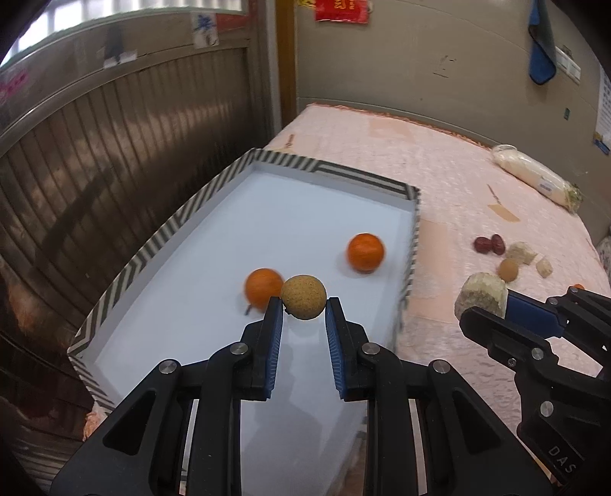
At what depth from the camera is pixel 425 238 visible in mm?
236

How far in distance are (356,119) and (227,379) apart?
56.8 cm

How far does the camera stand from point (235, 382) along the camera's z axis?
0.066 m

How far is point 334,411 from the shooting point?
0.131 meters

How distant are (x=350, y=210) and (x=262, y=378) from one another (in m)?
0.223

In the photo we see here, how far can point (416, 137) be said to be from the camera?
43.6 cm

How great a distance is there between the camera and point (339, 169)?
26.7 centimetres

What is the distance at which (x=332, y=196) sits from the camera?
278mm

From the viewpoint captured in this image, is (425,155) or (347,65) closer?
(425,155)

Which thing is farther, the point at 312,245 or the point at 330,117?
the point at 330,117

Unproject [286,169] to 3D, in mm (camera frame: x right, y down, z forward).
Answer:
(-21, -104, 295)

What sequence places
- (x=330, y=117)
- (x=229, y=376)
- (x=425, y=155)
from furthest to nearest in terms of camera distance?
(x=330, y=117)
(x=425, y=155)
(x=229, y=376)

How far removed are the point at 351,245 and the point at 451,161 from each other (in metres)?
0.349

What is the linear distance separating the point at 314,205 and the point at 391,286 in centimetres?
12.7

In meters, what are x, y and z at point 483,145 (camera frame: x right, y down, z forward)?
(0.505, -0.290, 0.461)

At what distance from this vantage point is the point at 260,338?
86mm

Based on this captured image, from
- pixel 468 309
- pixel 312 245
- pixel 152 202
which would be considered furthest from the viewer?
pixel 152 202

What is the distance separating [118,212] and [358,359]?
35.1 centimetres

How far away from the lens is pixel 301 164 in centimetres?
28.2

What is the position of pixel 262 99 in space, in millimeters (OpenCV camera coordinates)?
(-115, -437, 574)

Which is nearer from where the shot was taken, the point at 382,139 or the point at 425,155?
the point at 425,155

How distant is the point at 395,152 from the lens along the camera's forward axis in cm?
37.4

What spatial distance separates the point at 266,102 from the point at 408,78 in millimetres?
449
